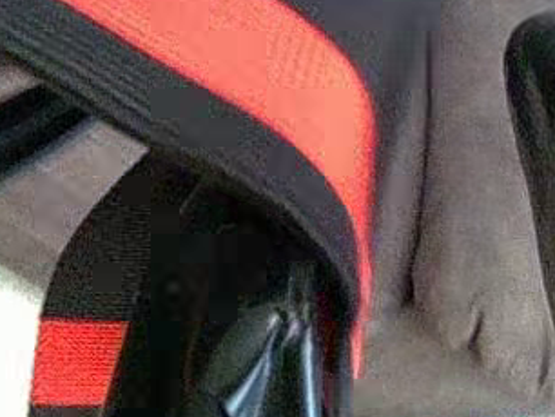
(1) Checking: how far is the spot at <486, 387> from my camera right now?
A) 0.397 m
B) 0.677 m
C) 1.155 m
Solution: B)
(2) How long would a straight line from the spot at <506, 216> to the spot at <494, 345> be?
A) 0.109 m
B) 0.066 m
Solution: A)
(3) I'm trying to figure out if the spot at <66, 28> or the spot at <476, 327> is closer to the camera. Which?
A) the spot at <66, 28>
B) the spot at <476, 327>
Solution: A)
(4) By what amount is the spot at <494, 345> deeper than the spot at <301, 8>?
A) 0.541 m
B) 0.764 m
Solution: A)
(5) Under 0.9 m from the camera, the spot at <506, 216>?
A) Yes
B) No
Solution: A)
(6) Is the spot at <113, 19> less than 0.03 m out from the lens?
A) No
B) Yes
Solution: A)
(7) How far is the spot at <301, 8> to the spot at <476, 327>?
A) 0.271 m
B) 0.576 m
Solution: B)
